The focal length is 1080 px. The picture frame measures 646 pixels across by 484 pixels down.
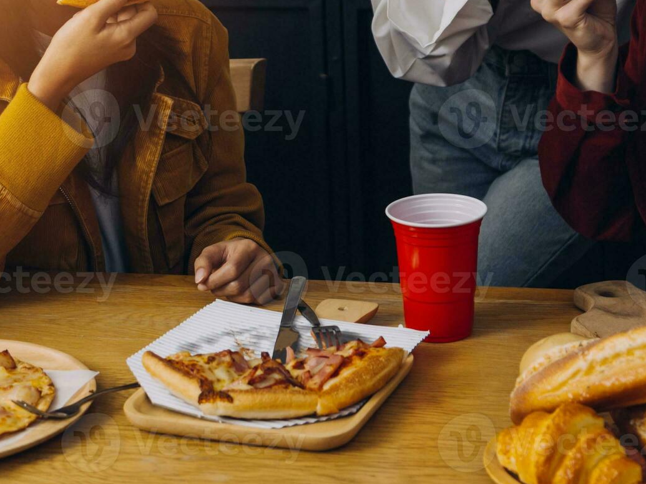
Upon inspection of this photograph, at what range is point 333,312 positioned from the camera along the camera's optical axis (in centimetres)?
135

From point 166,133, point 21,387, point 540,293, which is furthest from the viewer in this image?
point 166,133

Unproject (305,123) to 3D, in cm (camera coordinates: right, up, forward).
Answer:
(-5, 34, 317)

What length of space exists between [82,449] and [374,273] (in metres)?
2.35

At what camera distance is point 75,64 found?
1.44m

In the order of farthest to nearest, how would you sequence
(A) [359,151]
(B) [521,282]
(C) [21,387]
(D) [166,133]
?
(A) [359,151]
(B) [521,282]
(D) [166,133]
(C) [21,387]

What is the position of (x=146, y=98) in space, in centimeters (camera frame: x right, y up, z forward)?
(-28, 23, 176)

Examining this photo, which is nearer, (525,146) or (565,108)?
(565,108)

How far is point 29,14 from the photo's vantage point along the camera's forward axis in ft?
5.75

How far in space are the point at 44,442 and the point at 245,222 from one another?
0.83m

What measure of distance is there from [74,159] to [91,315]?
0.69ft

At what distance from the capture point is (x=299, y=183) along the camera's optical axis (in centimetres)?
326

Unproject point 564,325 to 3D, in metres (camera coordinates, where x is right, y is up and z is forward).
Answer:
(0.30, -0.10, 1.31)

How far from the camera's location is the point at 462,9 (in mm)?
1919

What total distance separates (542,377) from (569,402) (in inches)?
1.8

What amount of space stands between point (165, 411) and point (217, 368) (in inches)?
2.9

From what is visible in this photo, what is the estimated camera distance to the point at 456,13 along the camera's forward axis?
6.31 feet

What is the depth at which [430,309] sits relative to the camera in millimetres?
1248

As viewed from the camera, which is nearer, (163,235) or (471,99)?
(163,235)

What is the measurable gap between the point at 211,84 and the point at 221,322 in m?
0.69

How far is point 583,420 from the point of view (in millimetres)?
870

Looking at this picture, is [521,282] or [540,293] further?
[521,282]

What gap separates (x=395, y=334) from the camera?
4.01ft
